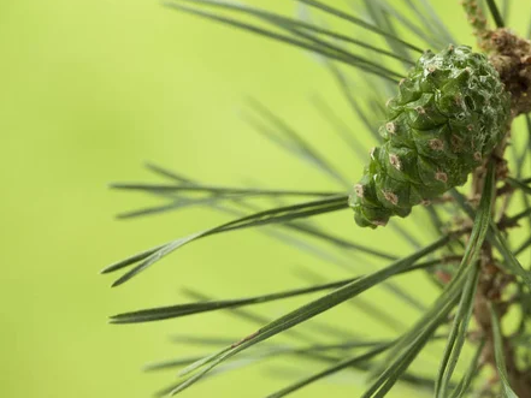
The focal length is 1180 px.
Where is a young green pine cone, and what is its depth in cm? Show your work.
Position in the image: (431, 135)
Edges: (364, 224), (487, 60)
Apparent size = sqrt((487 - 364)^2 + (224 - 60)^2) = 205 px
Physical size: about 3.3 cm
Depth = focal length * physical size / apparent size = 1180 * 3.3 / 205 = 19.0 cm
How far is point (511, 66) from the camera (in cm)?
20.5
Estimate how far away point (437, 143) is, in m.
0.188
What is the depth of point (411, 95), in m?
0.191
